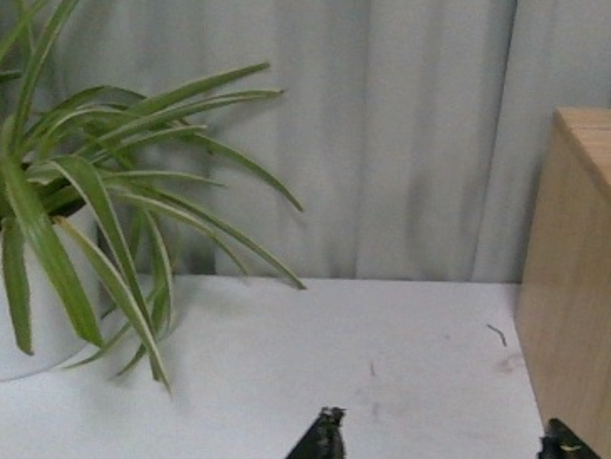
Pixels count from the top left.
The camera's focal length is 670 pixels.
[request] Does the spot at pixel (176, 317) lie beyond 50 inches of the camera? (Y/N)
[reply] N
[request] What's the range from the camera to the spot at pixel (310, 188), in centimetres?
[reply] 64.0 centimetres
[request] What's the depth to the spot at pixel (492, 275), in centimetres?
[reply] 66.6 centimetres
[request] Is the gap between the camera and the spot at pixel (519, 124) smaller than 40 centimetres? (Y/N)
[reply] N
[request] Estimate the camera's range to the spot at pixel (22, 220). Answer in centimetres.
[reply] 45.7 centimetres
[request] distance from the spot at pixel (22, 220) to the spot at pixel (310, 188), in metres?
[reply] 0.266 metres
